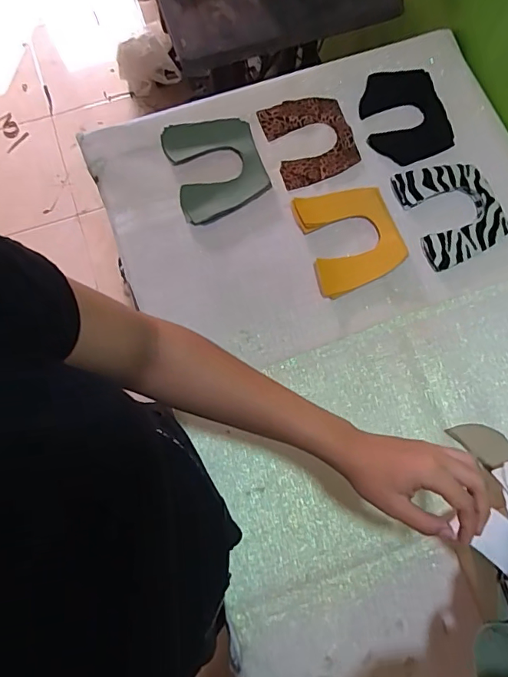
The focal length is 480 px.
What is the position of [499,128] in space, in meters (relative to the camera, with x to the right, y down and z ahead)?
(0.377, -0.322, 0.732)

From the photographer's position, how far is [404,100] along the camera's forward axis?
0.728 m

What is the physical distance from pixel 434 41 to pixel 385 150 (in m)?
0.226

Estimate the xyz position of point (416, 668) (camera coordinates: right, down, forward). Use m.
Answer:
(0.177, 0.359, 0.521)

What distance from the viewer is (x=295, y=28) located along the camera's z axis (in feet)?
2.723

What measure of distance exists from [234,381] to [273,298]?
264 millimetres

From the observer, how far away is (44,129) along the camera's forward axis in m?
1.655

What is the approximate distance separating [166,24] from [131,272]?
18.84 inches

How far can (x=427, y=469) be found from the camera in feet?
1.285

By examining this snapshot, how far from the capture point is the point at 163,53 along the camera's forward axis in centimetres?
156.4

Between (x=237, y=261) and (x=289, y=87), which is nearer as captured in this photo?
(x=237, y=261)

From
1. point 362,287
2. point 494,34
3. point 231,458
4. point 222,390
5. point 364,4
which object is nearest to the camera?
point 222,390

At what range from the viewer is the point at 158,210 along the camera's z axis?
0.689 m

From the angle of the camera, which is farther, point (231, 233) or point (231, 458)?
point (231, 233)

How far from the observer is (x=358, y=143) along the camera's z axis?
2.357 feet

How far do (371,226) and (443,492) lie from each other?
1.339ft

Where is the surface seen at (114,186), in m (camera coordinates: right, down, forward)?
(-0.208, -0.228, 0.715)

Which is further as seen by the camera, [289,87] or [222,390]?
[289,87]

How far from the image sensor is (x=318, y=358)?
630mm

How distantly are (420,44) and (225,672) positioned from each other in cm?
92.3

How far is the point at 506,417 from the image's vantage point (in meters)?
0.601

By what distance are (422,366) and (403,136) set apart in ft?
1.168

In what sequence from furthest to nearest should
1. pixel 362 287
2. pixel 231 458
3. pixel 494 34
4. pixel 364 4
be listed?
pixel 364 4 > pixel 494 34 > pixel 362 287 > pixel 231 458
